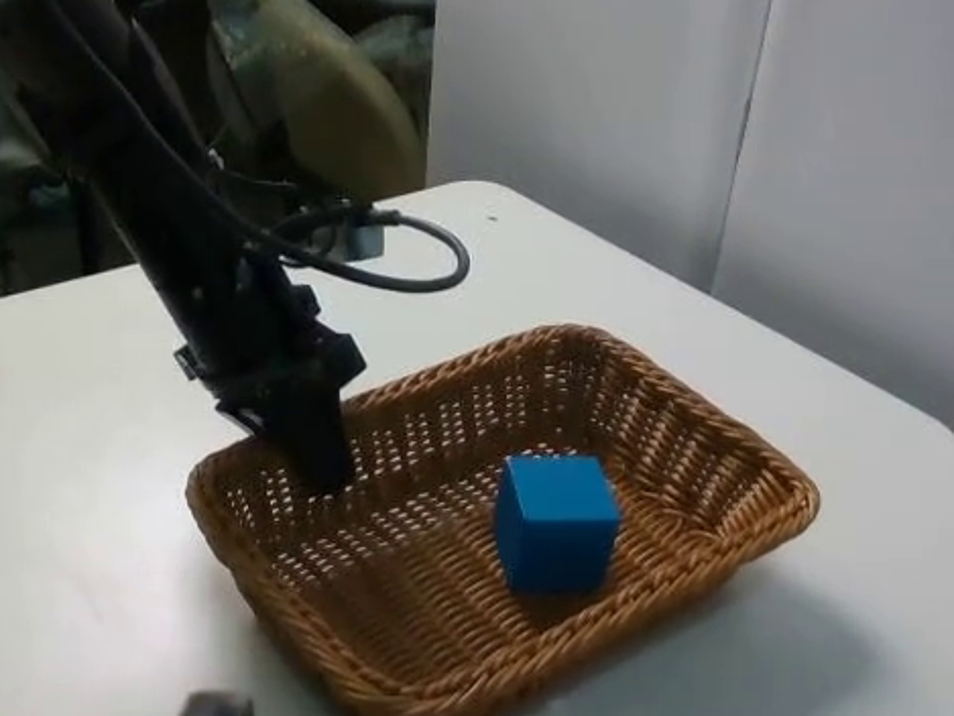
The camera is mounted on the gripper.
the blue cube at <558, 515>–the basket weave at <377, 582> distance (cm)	10
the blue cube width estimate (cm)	7
